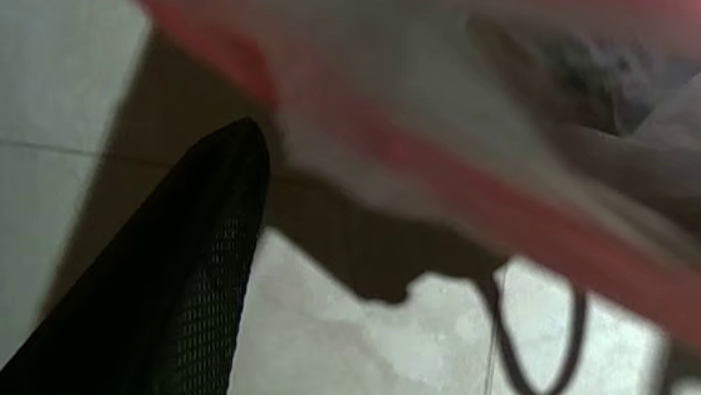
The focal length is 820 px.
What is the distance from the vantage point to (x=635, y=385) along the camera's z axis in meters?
0.430

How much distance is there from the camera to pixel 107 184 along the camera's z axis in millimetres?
475

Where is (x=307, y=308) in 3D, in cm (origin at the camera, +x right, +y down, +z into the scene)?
(-2.3, 6.2, 46.6)

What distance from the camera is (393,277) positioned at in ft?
1.483

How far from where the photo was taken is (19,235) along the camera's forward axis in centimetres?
49.7

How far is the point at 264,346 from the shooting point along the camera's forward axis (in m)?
0.478

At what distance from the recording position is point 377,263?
45.3 cm

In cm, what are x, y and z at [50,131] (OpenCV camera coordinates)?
(-15.9, -3.6, 47.6)

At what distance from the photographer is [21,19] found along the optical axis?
463 millimetres

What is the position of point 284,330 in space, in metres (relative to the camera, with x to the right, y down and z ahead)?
(-0.035, 0.074, 0.472)

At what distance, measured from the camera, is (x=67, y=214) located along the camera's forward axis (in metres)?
0.486

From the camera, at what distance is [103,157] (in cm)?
47.2
